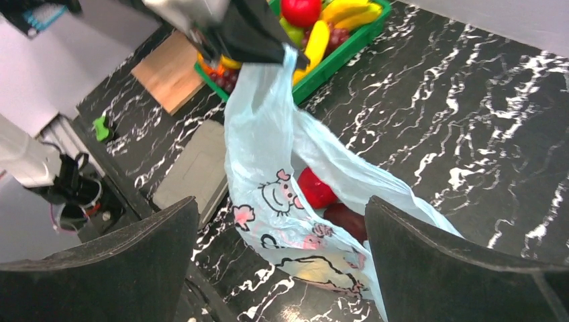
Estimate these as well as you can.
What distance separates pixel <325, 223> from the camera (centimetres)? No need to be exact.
approx. 33 cm
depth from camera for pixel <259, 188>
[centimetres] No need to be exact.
approx. 39 cm
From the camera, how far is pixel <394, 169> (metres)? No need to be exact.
approx. 0.50 m
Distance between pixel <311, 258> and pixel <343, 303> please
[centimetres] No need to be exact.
approx. 11 cm
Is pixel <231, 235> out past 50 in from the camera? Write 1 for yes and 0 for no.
0
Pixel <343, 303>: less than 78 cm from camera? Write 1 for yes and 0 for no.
1
